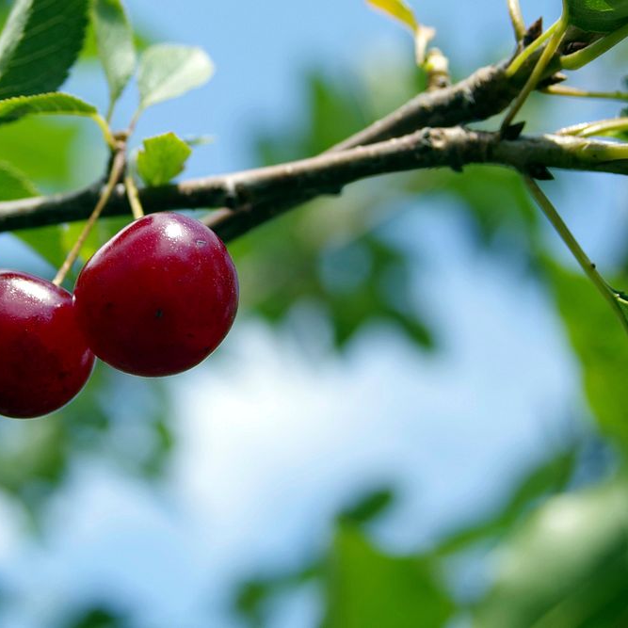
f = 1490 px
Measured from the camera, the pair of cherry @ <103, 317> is 18.5 cm away.
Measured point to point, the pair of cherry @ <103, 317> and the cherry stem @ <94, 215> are 2.4 cm apart.
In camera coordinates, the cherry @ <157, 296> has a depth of 18.3 cm.
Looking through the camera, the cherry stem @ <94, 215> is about 20.4 cm away.
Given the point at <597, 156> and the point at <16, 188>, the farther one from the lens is the point at <16, 188>.
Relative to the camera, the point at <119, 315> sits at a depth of 18.4 cm.
